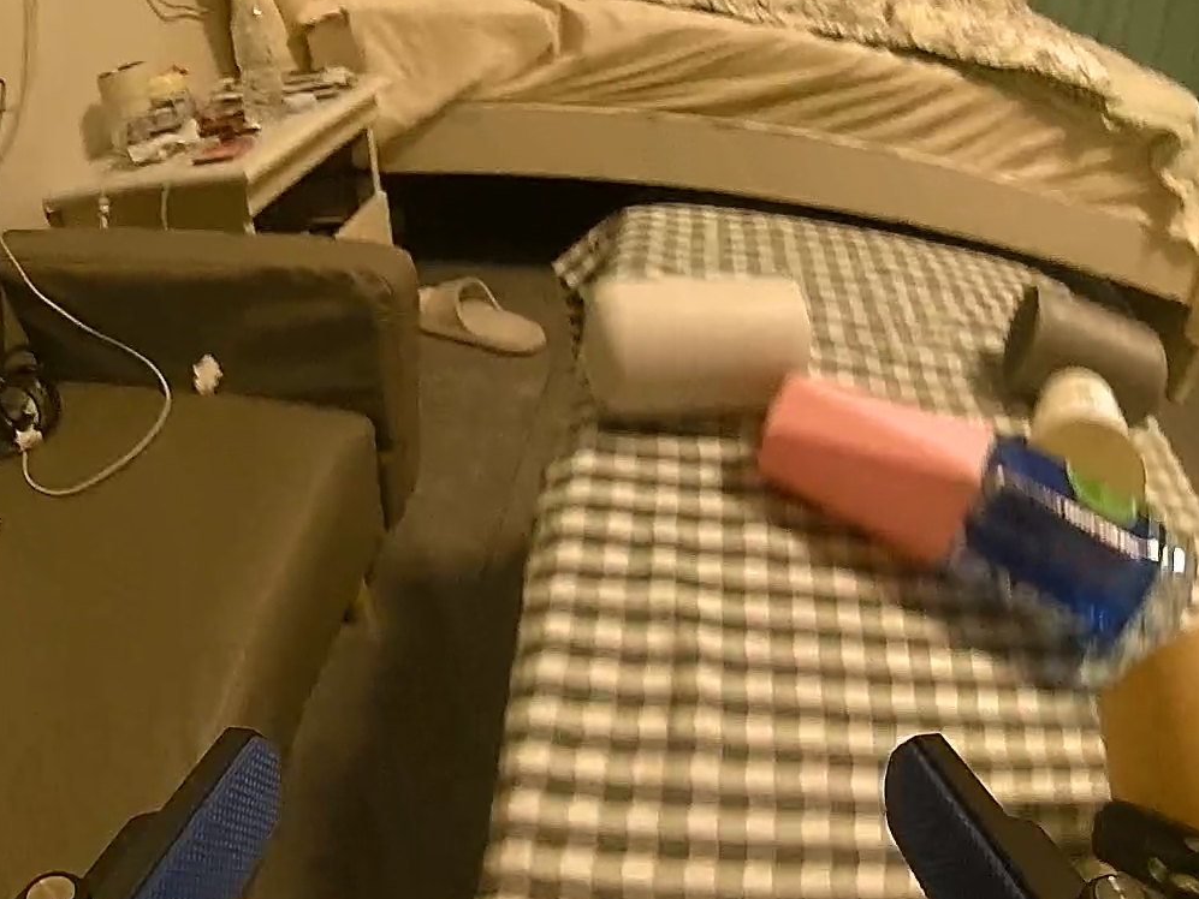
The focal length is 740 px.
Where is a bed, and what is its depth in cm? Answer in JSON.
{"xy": [790, 66], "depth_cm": 104.0}
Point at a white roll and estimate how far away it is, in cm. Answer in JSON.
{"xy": [695, 344], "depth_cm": 32.8}
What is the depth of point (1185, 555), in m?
0.236
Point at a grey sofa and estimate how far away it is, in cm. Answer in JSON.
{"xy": [9, 548], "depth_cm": 55.3}
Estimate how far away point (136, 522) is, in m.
0.582
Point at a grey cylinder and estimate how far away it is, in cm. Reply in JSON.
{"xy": [1090, 344], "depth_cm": 35.0}
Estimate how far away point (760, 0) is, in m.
1.036
